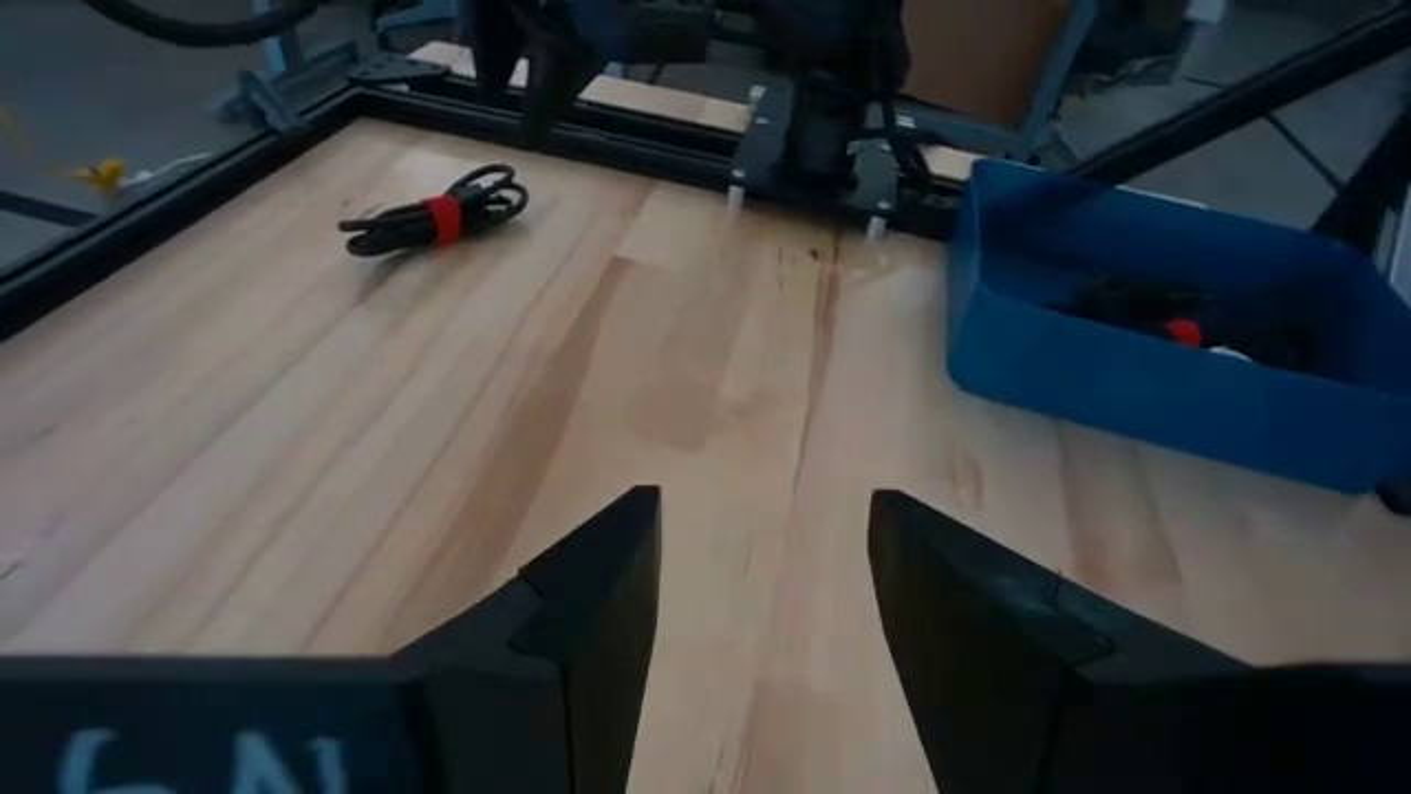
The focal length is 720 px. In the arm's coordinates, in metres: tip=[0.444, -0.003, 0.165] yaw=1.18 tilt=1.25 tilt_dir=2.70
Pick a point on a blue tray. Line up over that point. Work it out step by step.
Blue tray: at (1103, 365)
Spot straight below the gripper: below the image
Offset right in the image ≈ 0.210 m
Offset up in the image ≈ 0.228 m
Image right, in the arm's axes = (cos(yaw), sin(yaw)) = (cos(1.18), sin(1.18)) = (0.381, 0.925)
Image up, in the arm's axes = (-sin(yaw), cos(yaw)) = (-0.925, 0.381)
Move = offset right × image right + offset up × image up = 0.210 × (0.381, 0.925) + 0.228 × (-0.925, 0.381) = (-0.131, 0.281) m
Target = tip + move = (0.444, -0.003) + (-0.131, 0.281) = (0.313, 0.278) m
Distance to move = √((-0.131)² + 0.281²) = 0.310 m
Lined up to begin with (within 0.02 m)? 0.310 ≥ 0.02, so no
